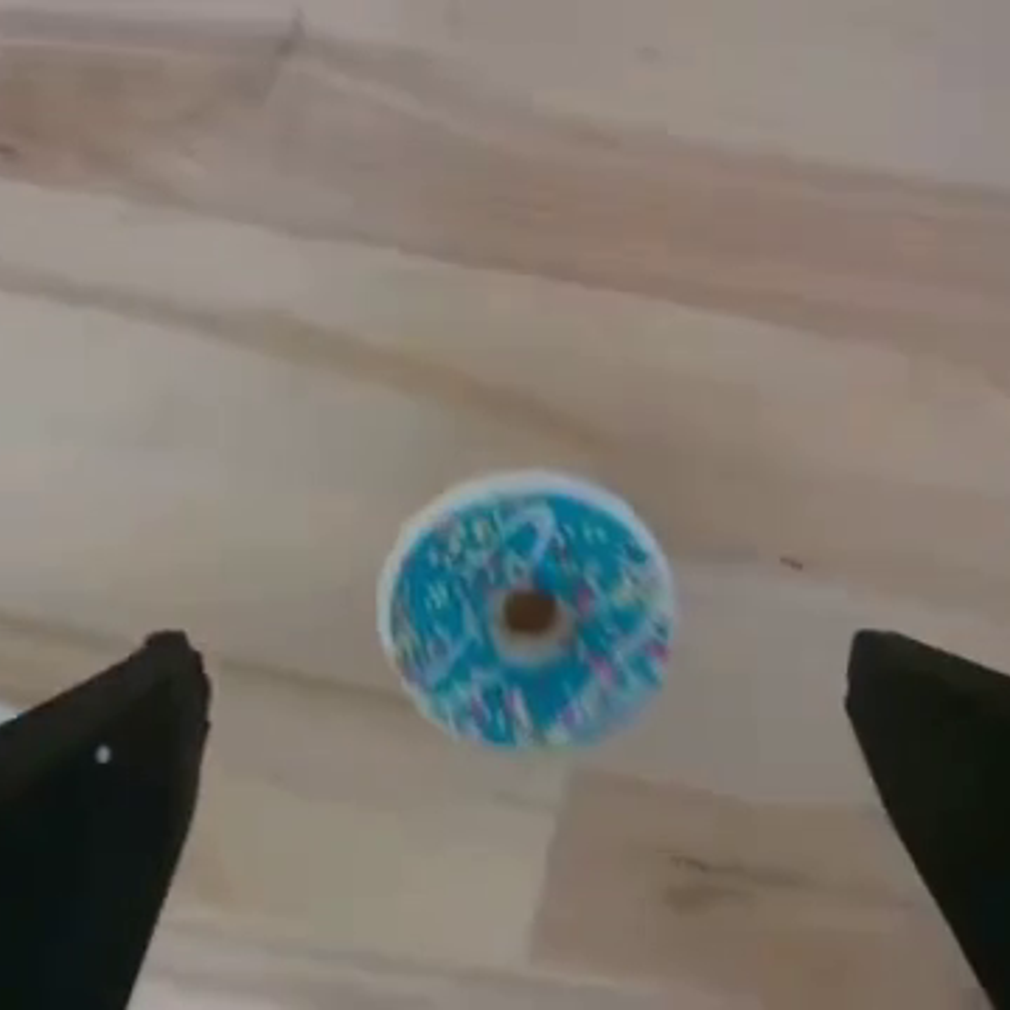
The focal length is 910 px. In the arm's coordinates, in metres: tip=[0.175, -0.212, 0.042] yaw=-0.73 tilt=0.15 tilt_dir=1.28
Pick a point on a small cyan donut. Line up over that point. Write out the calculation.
Small cyan donut: pixel (526, 618)
Where the gripper would land: (530, 576)
Offset right in the image ≈ 0.000 m
Offset up in the image ≈ -0.007 m
Image right, in the arm's axes = (cos(yaw), sin(yaw)) = (cos(-0.73), sin(-0.73)) = (0.745, -0.667)
Image up, in the arm's axes = (-sin(yaw), cos(yaw)) = (0.667, 0.745)
Move = offset right × image right + offset up × image up = 0.000 × (0.745, -0.667) + (-0.007) × (0.667, 0.745) = (-0.005, -0.005) m
New position = tip + move = (0.175, -0.212) + (-0.005, -0.005) = (0.170, -0.217) m
Length of the move = √((-0.005)² + (-0.005)²) = 0.007 m
Already lined up (within 0.02 m)? 0.007 < 0.02, so yes
